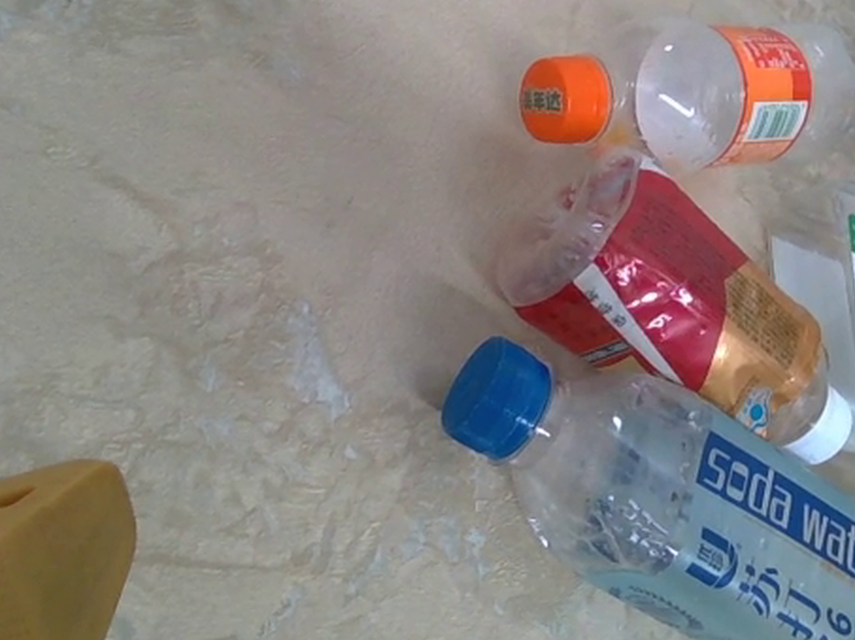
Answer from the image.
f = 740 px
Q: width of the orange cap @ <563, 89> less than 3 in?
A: Yes
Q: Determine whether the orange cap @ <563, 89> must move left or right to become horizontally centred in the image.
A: Left
